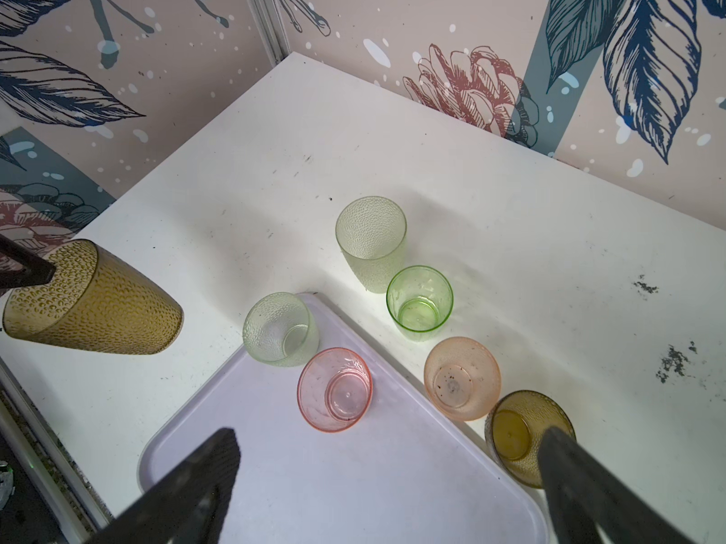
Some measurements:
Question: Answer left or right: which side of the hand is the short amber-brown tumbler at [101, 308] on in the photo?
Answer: left

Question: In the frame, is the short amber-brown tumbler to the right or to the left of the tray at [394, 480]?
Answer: left

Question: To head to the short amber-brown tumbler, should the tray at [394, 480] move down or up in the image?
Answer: up

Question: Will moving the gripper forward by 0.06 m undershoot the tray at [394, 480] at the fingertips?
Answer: yes

